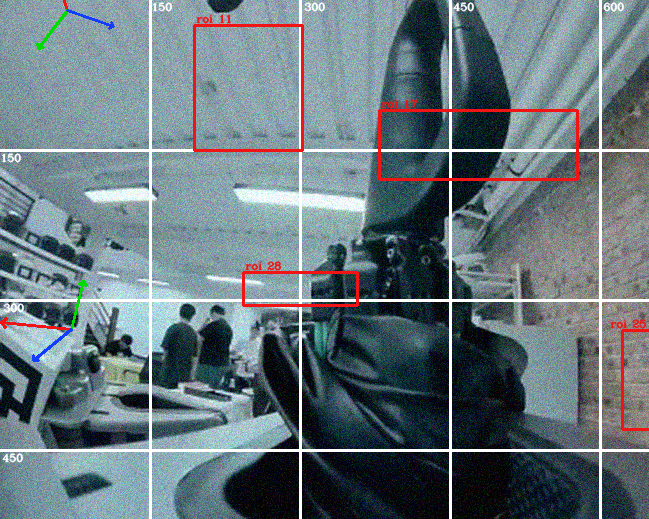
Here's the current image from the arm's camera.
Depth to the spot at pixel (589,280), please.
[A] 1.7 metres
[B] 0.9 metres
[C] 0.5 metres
[B] 0.9 metres
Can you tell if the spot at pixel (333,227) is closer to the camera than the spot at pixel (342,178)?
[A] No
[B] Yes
[A] No
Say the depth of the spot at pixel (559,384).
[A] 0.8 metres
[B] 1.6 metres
[A] 0.8 metres
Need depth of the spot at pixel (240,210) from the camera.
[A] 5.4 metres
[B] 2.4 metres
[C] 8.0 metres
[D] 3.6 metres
[D] 3.6 metres
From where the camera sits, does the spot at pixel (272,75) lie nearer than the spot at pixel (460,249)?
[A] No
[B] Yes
[B] Yes
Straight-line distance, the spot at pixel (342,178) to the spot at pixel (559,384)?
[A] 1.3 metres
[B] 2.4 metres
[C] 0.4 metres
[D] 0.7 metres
[B] 2.4 metres
